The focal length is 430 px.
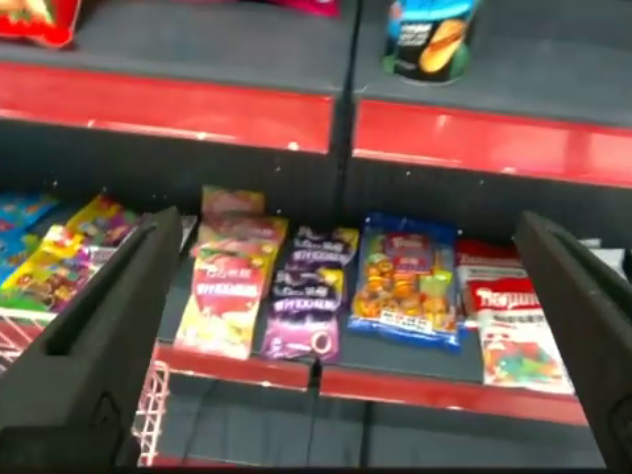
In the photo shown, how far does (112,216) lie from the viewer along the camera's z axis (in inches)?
29.94

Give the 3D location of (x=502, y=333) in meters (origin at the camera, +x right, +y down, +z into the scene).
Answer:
(0.273, 0.142, 0.611)

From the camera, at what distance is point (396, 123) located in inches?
11.82

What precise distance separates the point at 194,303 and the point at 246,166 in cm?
24.3

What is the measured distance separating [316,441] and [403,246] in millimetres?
480

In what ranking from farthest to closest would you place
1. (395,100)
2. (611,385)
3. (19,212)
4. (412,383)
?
(19,212), (412,383), (395,100), (611,385)

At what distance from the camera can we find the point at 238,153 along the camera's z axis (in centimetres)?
70.4

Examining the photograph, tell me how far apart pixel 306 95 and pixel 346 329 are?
40.7 cm

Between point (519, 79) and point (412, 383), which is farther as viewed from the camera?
point (412, 383)

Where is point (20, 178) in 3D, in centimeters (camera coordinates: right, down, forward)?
(-55.1, -10.9, 79.6)

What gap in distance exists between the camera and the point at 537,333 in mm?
608

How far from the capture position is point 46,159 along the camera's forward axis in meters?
0.757

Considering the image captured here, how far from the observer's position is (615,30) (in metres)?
0.417

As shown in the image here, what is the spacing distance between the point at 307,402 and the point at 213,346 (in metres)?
0.409

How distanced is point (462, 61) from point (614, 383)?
28.1 centimetres

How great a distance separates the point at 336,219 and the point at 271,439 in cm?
48.6

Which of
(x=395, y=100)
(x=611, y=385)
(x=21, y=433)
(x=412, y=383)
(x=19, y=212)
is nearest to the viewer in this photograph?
(x=21, y=433)

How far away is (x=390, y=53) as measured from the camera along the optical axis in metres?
0.316

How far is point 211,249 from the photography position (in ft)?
2.252

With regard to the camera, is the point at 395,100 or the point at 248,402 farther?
the point at 248,402

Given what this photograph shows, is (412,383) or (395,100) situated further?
(412,383)

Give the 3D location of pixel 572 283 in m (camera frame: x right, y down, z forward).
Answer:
(0.060, 0.011, 0.098)

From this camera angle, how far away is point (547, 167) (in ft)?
0.984
